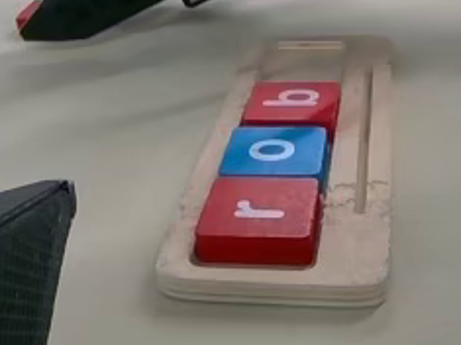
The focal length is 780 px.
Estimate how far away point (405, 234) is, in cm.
21.7
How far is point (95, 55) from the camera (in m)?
0.339
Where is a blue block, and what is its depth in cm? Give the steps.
Location: (259, 149)
Edge pixels: (226, 152), (328, 152)
Size in the image = 328 - 226 = 102 px
Actual size ~ 3.1 cm
Depth = focal length * actual size / size in the image = 780 * 3.1 / 102 = 23.7 cm
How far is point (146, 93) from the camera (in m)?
0.305
